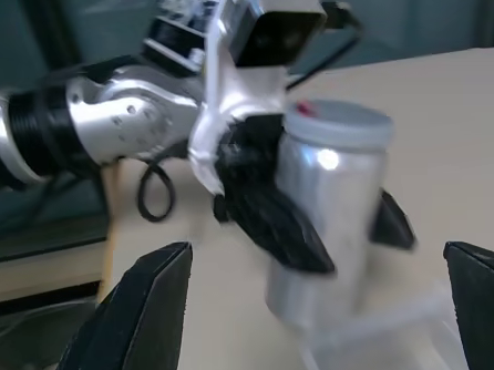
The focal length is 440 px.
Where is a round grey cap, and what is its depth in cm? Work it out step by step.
Position in the image: (336, 124)
Endpoints: (285, 115), (392, 135)
Size in the image = sqrt((392 - 285)**2 + (135 - 115)**2) = 109 px
Real size ~ 4.8 cm
Distance = focal length * real size / size in the image = 440 * 4.8 / 109 = 19.4 cm
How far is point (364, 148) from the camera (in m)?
0.186
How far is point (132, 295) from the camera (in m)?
0.090
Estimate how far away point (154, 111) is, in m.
0.263
